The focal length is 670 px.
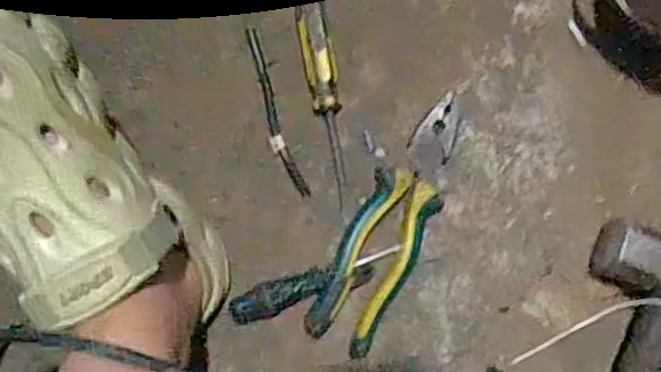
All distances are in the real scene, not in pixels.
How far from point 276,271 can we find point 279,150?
87mm

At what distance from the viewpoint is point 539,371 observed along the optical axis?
481 millimetres

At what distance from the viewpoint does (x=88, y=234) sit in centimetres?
33.9

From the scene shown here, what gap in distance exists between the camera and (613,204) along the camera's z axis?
0.484 meters

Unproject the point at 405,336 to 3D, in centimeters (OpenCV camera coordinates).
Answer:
(5.4, 10.8, 48.0)

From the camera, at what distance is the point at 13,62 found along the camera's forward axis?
0.318 m

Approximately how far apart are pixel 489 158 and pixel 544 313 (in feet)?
0.388

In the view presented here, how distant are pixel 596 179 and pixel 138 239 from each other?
0.327 metres

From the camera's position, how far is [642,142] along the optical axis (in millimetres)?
492

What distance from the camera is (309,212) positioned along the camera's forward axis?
0.487 metres

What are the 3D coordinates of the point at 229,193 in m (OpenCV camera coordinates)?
(-0.073, 0.005, 0.485)

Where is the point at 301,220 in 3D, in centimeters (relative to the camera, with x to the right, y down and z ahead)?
(-2.1, 2.5, 48.7)

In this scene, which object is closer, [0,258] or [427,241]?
[0,258]

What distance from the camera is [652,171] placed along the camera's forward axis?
1.609 ft

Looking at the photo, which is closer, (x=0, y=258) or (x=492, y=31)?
(x=0, y=258)

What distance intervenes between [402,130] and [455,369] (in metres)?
0.177

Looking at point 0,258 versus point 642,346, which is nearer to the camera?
point 0,258

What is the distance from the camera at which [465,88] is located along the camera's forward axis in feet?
1.612

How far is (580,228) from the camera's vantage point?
0.481m

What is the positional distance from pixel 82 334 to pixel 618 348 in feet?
1.180

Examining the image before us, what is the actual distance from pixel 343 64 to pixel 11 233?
0.252m
